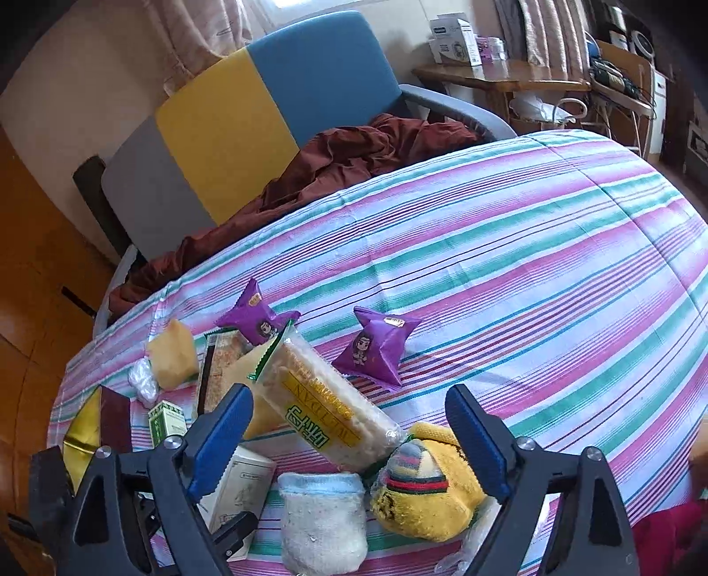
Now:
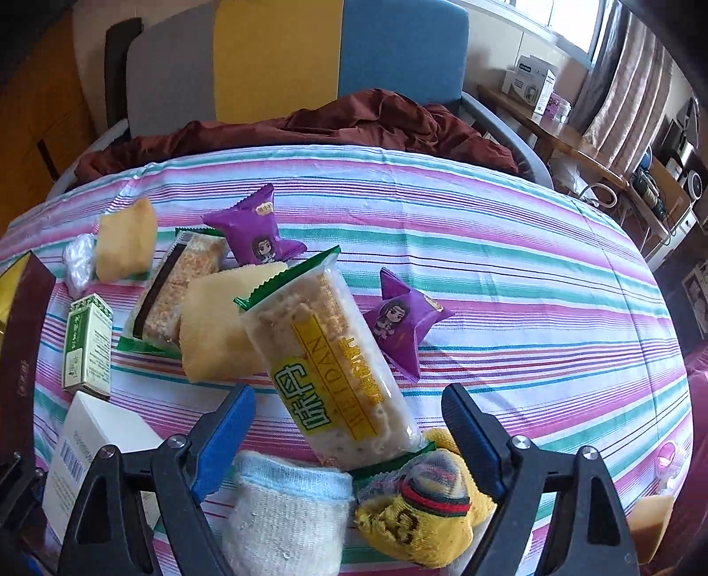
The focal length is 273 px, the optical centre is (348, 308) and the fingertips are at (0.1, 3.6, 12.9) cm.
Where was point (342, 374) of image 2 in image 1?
[321, 404]
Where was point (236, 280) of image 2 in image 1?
[248, 362]
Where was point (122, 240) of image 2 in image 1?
[170, 356]
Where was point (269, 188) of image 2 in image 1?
[253, 281]
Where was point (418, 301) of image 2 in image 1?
[379, 325]
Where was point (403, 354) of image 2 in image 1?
[381, 372]
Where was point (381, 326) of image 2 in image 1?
[356, 357]
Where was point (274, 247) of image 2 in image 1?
[273, 324]
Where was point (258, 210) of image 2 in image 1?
[250, 303]
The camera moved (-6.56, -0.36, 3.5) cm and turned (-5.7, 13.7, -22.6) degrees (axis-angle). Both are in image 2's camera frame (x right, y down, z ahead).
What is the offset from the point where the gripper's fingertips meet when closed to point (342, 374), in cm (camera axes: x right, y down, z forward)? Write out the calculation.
Same point in image 1: (321, 404)
Lens distortion: small
Without the rotation = (321, 404) rotated by (5.7, -13.7, 22.6) degrees = (224, 349)
Disparity in x = 224 - 342 = -118 px
Pixels from centre = 224 - 348 = -124 px
Depth = (focal length · move right - pixels from centre · move ahead) / disparity = (273 · (-6.56) - (-124) · 3.5) / (-118) = (-1790.88 - (-434)) / (-118) = -1356.88 / (-118) = 11.5 cm
Right of the camera = (x - centre x) · depth / focal length = (342 - 348) · 11.5 / 273 = -0.3 cm
Down from the camera = (y - centre y) · depth / focal length = (374 - 308) · 11.5 / 273 = 2.8 cm
From the fingertips = (right, down, depth) - fingertips = (-0.3, 2.8, 11.5) - (0.1, 3.6, 12.9) = (-0.4, -0.8, -1.4) cm
Would the fingertips close on that exact spot? maybe
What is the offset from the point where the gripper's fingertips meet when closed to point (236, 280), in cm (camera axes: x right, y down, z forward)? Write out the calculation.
Same point in image 1: (248, 362)
Lens distortion: small
Without the rotation = (248, 362) rotated by (5.7, -13.7, 22.6) degrees = (158, 279)
Disparity in x = 158 - 236 = -78 px
Pixels from centre = 158 - 348 = -190 px
Depth = (focal length · move right - pixels from centre · move ahead) / disparity = (273 · (-6.56) - (-190) · 3.5) / (-78) = (-1790.88 - (-665)) / (-78) = -1125.88 / (-78) = 14.4 cm
Right of the camera ≈ -6.3 cm
Down from the camera ≈ -1.6 cm
From the fingertips = (right, down, depth) - fingertips = (-6.3, -1.6, 14.4) - (0.1, 3.6, 12.9) = (-6.4, -5.2, 1.5) cm
Would the fingertips close on that exact spot? no
